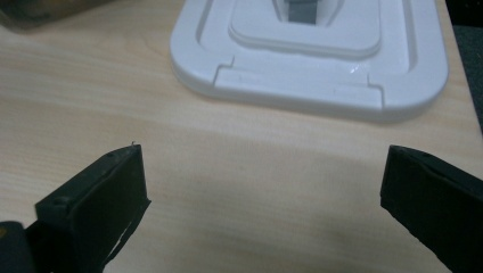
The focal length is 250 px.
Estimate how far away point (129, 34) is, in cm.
17.8
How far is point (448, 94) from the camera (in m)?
0.145
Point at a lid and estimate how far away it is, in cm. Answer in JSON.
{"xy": [308, 63], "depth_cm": 15.4}
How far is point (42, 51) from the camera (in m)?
0.172
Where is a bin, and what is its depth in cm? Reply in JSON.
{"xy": [35, 13], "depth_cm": 19.0}
